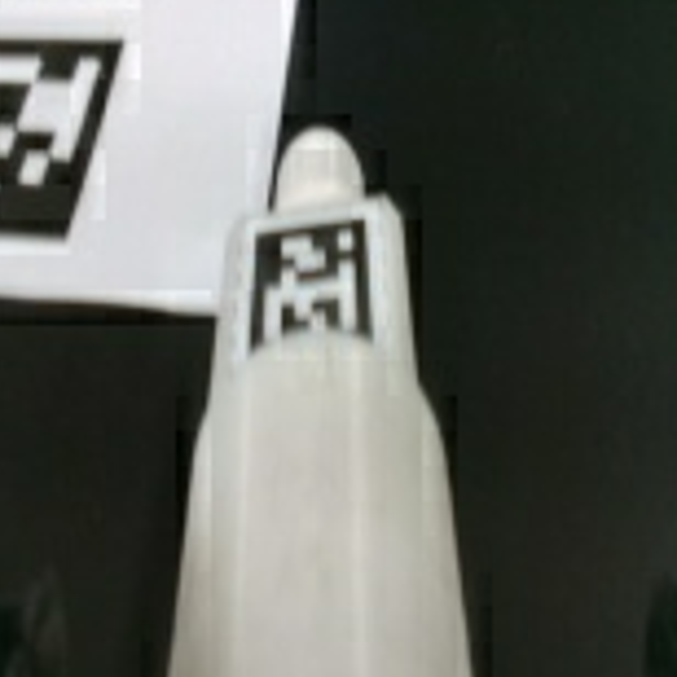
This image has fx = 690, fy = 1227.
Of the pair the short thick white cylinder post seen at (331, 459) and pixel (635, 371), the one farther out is pixel (635, 371).
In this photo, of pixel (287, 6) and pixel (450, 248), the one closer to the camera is pixel (450, 248).
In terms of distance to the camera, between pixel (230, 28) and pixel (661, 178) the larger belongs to pixel (230, 28).
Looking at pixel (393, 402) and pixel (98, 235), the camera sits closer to pixel (393, 402).
